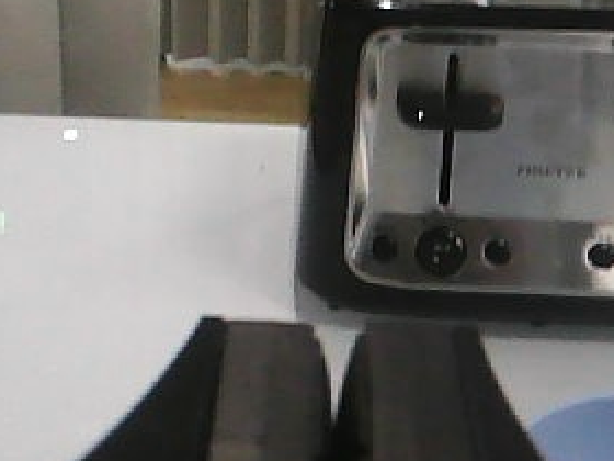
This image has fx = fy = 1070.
Distance of pixel (x=391, y=40) from the lens?
54.1 cm
Find the distance between pixel (x=419, y=165) and the camera.
56.3 cm
What's the distance to pixel (x=143, y=7) from the camera position?
161.2 cm
Estimate how far from the lens pixel (x=584, y=69) is.
54.1 cm
